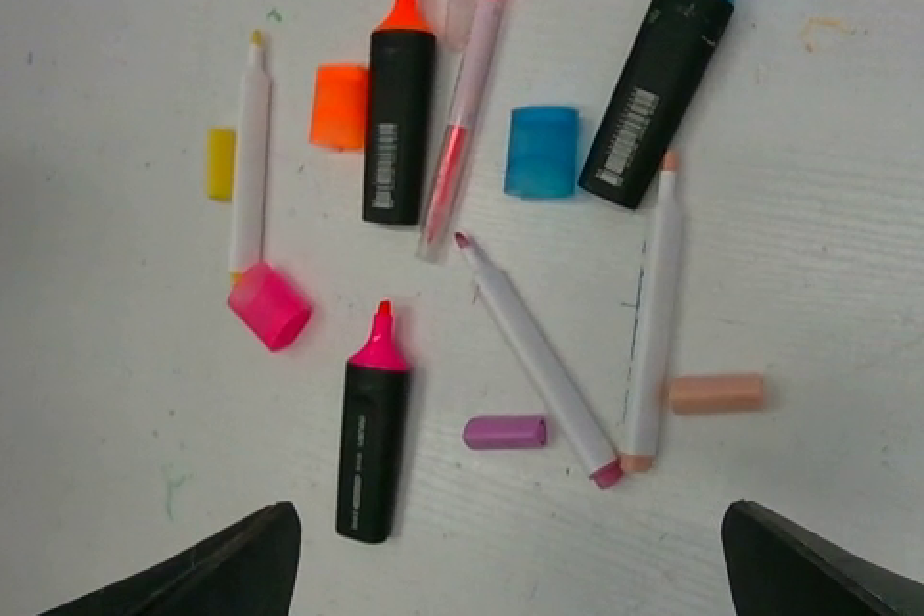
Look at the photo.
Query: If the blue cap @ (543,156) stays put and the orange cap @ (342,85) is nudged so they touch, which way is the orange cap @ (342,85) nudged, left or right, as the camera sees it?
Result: Right
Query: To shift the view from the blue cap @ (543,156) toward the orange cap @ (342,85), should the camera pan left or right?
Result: Left
